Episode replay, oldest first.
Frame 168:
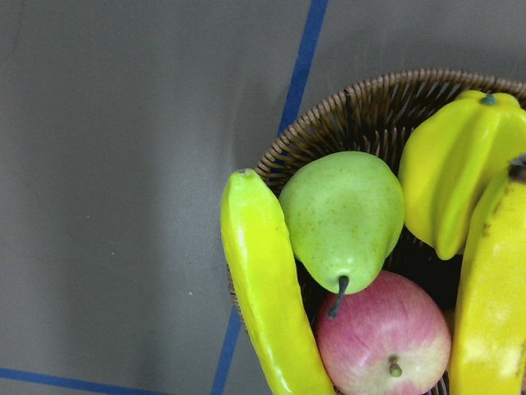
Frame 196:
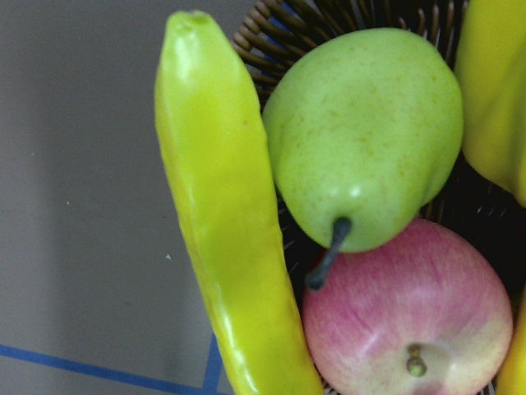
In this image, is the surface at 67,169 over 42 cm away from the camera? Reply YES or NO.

NO

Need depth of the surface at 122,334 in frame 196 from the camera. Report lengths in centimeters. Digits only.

24.8

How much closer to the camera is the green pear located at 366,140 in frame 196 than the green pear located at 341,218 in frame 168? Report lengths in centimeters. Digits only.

8.3

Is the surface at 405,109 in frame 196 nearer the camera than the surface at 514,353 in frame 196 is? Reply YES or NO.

YES

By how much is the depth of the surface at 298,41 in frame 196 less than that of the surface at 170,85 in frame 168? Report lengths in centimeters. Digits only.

8.8

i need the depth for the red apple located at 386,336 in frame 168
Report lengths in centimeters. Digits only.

20.9

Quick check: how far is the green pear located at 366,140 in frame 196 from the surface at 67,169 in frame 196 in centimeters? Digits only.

16.9

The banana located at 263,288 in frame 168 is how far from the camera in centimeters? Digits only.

19.8

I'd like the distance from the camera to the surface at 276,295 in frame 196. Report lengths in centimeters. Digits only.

13.6

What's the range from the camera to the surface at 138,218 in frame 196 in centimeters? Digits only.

21.5

